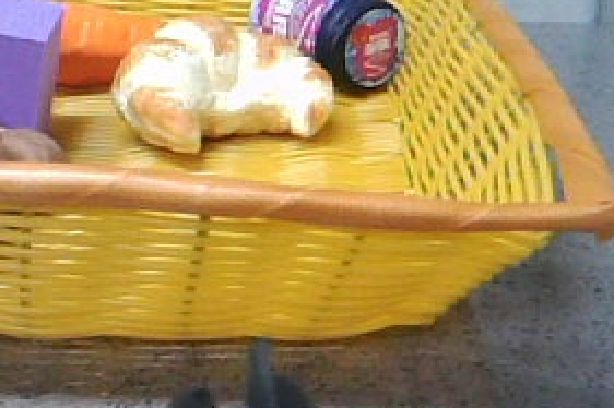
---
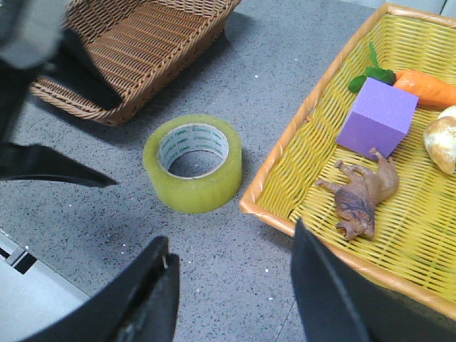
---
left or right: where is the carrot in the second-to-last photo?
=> left
